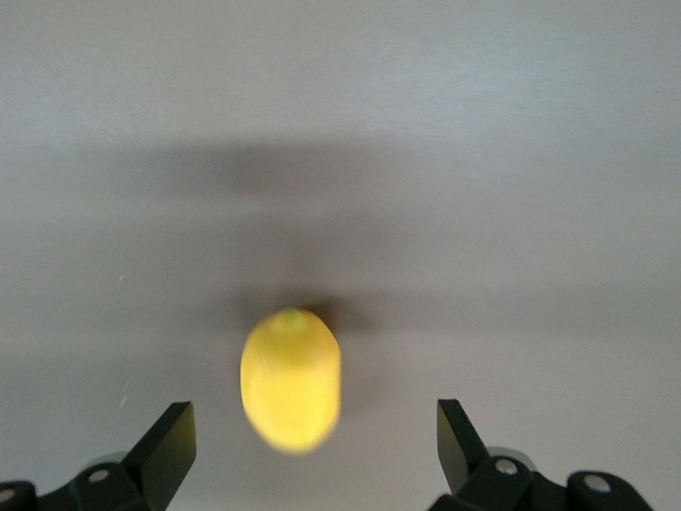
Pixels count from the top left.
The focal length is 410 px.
**Question:** Give the depth of the lemon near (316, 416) relative to the camera. No need to be exact.
**Answer:** Approximately 0.24 m.

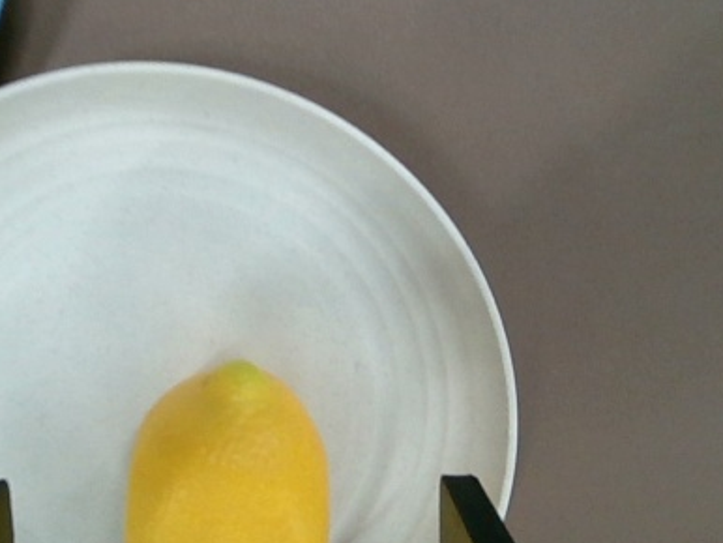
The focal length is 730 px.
**Question:** Give the depth of the beige-pink plate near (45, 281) relative to the camera. No need to be exact.
**Answer:** Approximately 0.23 m.

